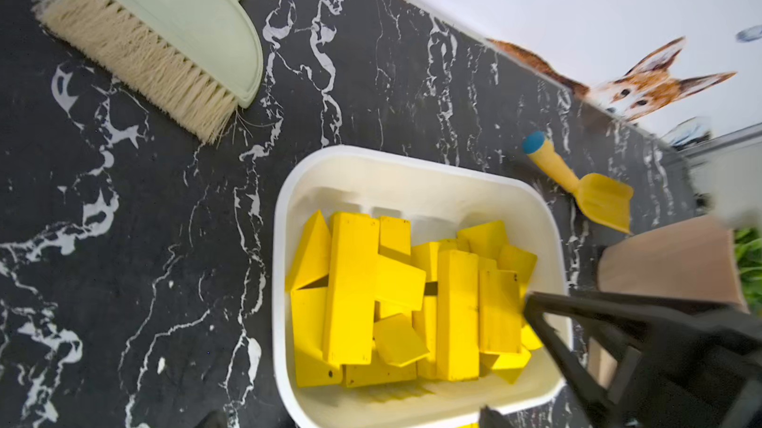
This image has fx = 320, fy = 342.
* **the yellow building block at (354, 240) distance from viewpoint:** 8 in
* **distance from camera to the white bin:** 9 in
